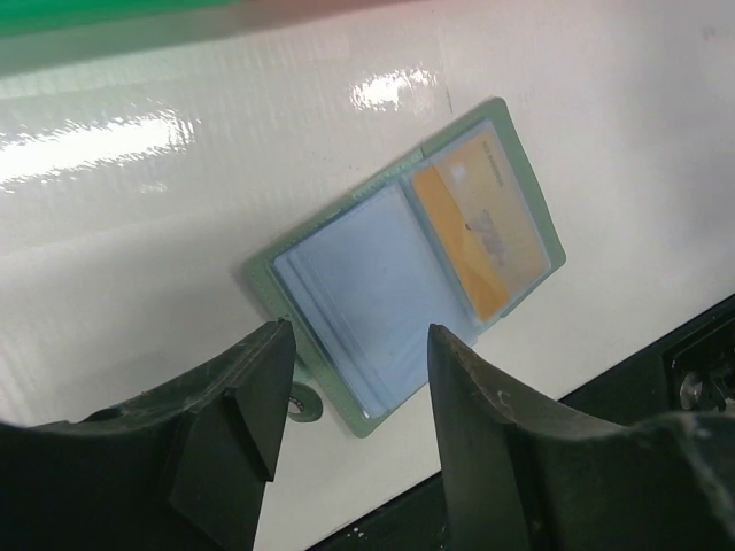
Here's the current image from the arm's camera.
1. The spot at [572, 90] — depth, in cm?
25.9 cm
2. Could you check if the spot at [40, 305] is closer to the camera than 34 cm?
yep
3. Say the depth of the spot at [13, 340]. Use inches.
6.0 in
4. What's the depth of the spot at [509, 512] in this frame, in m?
0.063 m
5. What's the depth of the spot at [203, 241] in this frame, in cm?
17.8 cm
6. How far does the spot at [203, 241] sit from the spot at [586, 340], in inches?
9.6 in
